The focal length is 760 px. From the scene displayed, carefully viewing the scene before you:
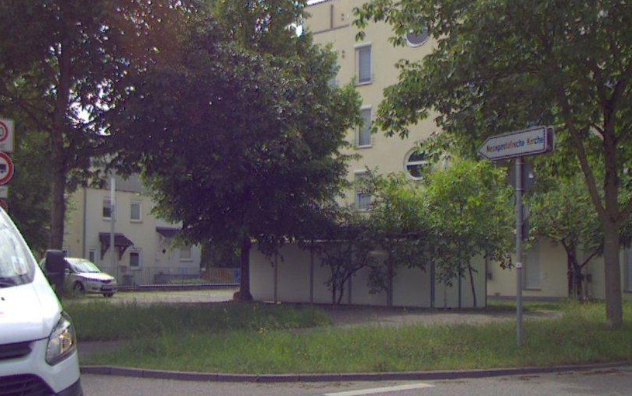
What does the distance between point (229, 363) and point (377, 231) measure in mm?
11796

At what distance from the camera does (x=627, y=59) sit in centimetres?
1536

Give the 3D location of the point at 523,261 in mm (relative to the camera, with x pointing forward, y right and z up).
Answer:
(31847, 8163, -2473)

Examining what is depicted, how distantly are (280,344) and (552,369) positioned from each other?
3477 mm

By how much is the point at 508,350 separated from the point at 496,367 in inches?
25.4

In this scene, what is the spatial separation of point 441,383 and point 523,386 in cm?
88

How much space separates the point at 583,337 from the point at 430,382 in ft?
13.1

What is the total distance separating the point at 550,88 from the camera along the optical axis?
14184 millimetres

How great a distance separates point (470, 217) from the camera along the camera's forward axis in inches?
812

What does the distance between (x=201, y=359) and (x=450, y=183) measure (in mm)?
13087

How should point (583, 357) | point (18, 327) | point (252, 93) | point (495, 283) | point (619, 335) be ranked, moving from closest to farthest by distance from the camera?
1. point (18, 327)
2. point (583, 357)
3. point (619, 335)
4. point (252, 93)
5. point (495, 283)

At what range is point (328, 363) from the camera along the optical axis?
9682 millimetres

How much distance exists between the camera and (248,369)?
367 inches

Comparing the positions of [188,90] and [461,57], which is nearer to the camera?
[461,57]

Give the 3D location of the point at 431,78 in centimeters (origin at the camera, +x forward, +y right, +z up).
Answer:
(1278, 182, 184)

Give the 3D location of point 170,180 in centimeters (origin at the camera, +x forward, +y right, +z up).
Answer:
(2148, -416, 48)

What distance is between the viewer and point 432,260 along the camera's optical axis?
2293 cm

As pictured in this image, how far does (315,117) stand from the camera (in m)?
16.1

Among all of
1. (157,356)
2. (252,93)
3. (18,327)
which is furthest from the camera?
(252,93)

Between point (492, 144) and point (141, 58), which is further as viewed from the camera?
point (141, 58)

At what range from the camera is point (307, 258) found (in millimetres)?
24312

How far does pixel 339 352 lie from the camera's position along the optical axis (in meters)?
10.2

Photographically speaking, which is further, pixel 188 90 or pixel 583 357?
pixel 188 90
